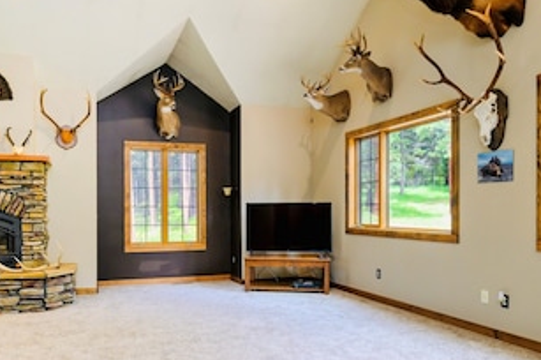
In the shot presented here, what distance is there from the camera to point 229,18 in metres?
6.27

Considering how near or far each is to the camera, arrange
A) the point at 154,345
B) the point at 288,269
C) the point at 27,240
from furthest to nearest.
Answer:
1. the point at 288,269
2. the point at 27,240
3. the point at 154,345

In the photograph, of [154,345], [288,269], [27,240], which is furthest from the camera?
[288,269]

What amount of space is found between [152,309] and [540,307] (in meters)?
3.85

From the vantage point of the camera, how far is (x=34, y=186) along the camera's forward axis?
5726 mm

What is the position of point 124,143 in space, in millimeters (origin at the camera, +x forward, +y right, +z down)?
(7130, -2337, -540)

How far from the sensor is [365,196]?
21.2 ft

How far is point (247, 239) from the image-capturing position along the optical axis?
6.75 meters

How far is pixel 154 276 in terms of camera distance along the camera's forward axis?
7140mm

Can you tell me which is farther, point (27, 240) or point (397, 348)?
point (27, 240)

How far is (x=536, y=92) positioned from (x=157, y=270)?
5.50 metres

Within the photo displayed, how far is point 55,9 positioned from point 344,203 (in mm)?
4539

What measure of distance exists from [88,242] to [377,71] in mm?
4402

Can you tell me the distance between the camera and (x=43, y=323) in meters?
4.49

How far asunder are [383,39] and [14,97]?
4737mm

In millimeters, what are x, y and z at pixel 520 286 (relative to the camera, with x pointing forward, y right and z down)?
(4126, 2134, 946)

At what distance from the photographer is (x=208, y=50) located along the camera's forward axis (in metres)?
6.45

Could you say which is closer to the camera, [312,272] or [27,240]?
[27,240]

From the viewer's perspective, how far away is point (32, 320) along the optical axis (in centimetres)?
463

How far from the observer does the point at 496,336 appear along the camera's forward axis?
14.1 feet

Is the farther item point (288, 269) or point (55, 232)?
point (288, 269)

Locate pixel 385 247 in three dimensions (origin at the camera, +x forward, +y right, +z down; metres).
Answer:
(5.83, 1.39, 0.88)

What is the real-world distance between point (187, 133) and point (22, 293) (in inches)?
141
